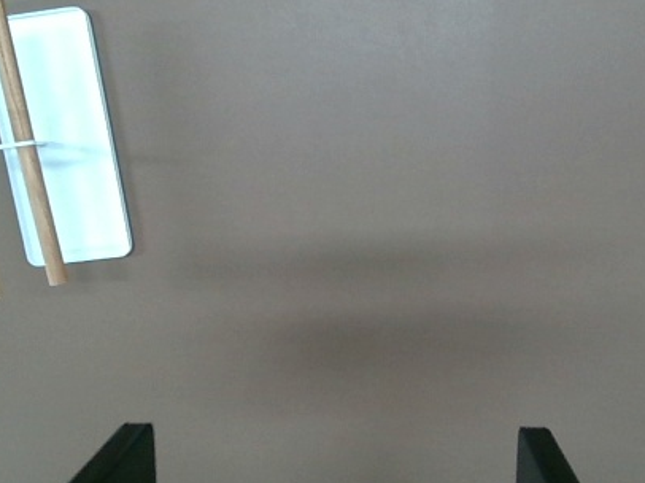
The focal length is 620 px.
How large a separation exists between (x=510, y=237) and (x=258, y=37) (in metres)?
0.31

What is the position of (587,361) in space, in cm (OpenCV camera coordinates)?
(27.0, 12.3, 61.2)

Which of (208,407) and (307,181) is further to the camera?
(208,407)

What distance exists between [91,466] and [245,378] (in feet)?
1.75

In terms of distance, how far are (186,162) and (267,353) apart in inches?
8.27

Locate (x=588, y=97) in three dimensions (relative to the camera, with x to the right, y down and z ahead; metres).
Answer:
(0.251, -0.135, 0.553)

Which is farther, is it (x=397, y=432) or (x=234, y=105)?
(x=397, y=432)

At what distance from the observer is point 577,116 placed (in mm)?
558

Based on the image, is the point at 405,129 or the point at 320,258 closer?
the point at 405,129

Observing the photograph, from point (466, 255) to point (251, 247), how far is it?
8.39 inches

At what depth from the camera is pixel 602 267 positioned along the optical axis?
0.59 m

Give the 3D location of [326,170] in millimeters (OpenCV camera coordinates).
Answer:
(5, -69, 598)

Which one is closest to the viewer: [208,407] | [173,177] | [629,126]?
[629,126]

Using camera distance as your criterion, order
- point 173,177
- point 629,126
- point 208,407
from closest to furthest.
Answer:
point 629,126 → point 173,177 → point 208,407

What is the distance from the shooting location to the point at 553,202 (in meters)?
0.58

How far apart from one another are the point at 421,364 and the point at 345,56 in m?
0.32

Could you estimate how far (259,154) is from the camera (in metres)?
0.60

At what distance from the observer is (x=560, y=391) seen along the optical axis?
2.044ft

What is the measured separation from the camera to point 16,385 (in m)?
0.69

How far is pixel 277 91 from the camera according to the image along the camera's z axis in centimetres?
58.6

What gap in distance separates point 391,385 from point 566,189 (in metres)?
0.27

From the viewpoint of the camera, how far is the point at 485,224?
592mm

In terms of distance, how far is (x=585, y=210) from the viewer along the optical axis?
578mm
